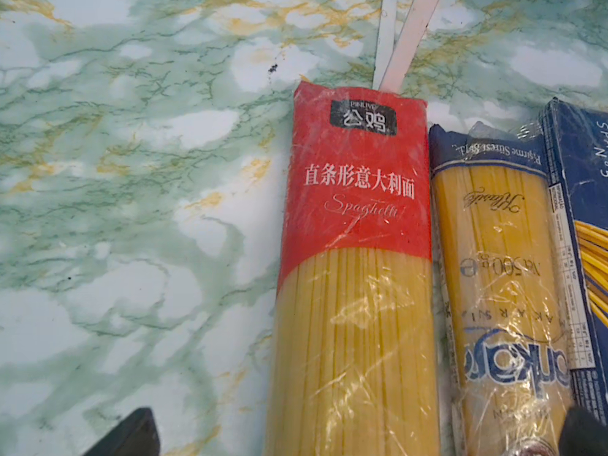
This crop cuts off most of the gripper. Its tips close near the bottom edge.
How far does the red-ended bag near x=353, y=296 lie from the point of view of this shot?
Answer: 0.195m
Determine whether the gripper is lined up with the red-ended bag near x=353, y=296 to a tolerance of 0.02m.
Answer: no
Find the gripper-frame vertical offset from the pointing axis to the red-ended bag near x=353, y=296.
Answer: down 0.041m
